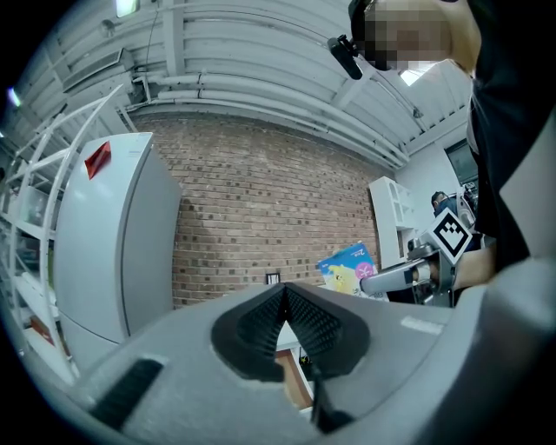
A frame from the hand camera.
Question: Does the box near x=347, y=268 appear closer to the camera than pixel x=279, y=259 in this picture?
Answer: yes

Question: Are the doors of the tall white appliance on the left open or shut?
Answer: The doors of the tall white appliance look shut.

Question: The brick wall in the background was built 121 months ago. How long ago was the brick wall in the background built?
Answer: 121 months ago

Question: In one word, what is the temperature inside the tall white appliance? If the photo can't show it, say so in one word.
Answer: Unknown

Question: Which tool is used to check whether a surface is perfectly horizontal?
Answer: A spirit level

Question: what is distance of pixel x=347, y=290 to the camera
(Unit: cm) Roughly is fine.
Answer: 19 cm

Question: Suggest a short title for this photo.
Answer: Gripper View of a Brick-Walled Workshop

